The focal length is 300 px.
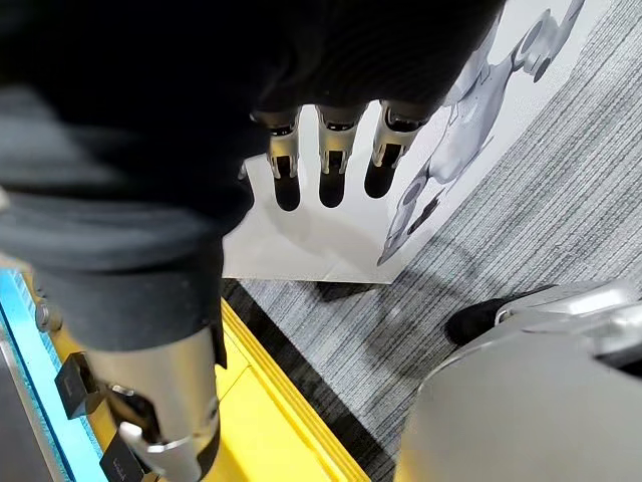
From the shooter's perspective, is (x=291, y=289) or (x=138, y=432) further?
(x=291, y=289)

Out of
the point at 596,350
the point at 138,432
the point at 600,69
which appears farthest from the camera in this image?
the point at 600,69

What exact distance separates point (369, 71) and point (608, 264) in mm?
595

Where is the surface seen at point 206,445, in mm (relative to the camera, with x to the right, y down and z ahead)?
(-29, 54, 84)

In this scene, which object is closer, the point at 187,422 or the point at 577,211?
the point at 187,422

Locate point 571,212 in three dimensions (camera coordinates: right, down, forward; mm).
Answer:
(416, -65, 475)

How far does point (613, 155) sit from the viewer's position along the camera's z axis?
1.490 feet

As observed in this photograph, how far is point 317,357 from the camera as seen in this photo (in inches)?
25.26

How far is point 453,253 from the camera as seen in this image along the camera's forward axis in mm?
537

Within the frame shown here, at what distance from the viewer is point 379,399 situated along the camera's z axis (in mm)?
579

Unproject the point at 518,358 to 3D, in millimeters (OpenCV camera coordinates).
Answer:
(87, 45, 125)

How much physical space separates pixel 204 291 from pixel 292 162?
0.09 m

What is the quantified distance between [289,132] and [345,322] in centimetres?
54.2

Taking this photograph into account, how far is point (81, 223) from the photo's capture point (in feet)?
0.16

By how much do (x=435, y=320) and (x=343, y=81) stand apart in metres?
0.55

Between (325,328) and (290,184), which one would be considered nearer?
(290,184)

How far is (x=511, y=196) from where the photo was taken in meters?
0.51

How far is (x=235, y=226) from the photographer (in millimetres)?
61

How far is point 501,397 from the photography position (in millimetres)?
118

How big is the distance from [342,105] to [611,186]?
1.967 feet

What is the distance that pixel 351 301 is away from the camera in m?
0.61

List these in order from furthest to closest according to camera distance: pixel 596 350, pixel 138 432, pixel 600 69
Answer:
pixel 600 69, pixel 596 350, pixel 138 432
